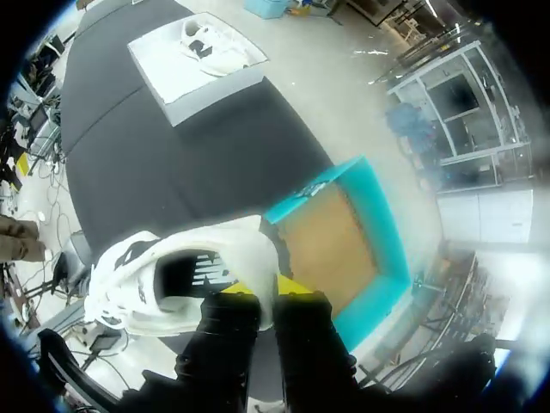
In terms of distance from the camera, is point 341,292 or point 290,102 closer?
point 341,292

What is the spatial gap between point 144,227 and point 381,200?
1.835 feet

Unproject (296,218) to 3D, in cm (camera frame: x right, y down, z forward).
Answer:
(6.7, 2.4, 44.6)

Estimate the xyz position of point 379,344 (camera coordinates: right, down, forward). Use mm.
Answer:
(1412, 1750, 1508)

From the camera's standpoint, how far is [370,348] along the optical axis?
57.78 inches

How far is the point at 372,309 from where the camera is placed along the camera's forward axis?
40.5cm

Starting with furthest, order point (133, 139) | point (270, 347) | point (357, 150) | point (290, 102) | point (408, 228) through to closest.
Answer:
point (408, 228), point (357, 150), point (290, 102), point (270, 347), point (133, 139)

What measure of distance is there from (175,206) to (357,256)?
0.524m

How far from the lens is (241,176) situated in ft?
1.391

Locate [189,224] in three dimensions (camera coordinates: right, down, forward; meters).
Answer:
(-0.185, 0.038, 0.390)

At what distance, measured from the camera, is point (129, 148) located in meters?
0.350

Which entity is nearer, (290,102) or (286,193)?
(286,193)

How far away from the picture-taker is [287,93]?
132.0 centimetres

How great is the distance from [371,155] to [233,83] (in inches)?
62.24

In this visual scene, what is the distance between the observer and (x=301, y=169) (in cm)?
46.3

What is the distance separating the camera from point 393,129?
1620mm

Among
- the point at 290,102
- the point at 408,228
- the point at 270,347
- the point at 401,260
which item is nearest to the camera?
the point at 401,260

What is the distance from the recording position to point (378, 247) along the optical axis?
0.453 m

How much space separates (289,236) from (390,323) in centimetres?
230.6

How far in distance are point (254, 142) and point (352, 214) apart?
0.338 meters

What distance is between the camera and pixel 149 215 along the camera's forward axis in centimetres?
36.5

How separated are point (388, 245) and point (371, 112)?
6.002 feet

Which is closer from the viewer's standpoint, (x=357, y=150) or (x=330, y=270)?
(x=330, y=270)
